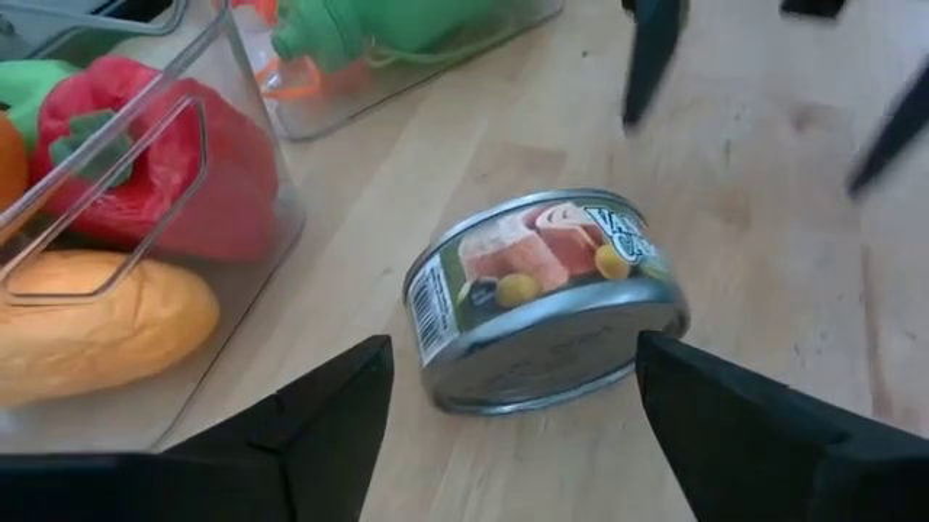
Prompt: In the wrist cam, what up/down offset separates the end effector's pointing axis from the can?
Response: Looks like 0.008 m up.

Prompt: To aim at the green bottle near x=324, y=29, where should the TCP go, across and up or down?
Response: Move the gripper 0.089 m to the left and 0.090 m up.

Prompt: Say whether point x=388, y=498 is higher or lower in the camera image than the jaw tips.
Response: Point x=388, y=498 is lower in the camera image.

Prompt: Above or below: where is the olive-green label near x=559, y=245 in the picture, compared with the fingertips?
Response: The olive-green label near x=559, y=245 appears above the fingertips in the picture.

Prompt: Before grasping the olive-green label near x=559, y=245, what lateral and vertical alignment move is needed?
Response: 0.015 m to the right and 0.016 m up.

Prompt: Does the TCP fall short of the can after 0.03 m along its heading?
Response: No.

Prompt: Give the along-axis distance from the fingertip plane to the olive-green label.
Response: 0.028 m.

